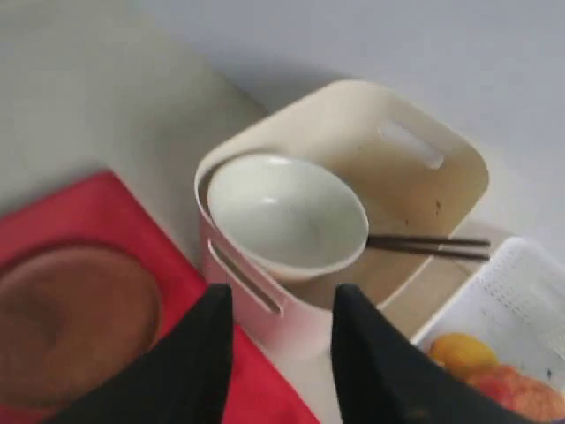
<question>The spot at pixel column 440, row 131 — depth, in metres?</question>
<answer>From the look of it, the spot at pixel column 440, row 131 is 0.42 meters from the camera.</answer>
<question>The spot at pixel column 287, row 125 — depth, in metres?</question>
<answer>From the look of it, the spot at pixel column 287, row 125 is 0.41 meters from the camera.</answer>
<question>The spot at pixel column 321, row 260 — depth, in metres?</question>
<answer>From the look of it, the spot at pixel column 321, row 260 is 0.33 meters from the camera.</answer>
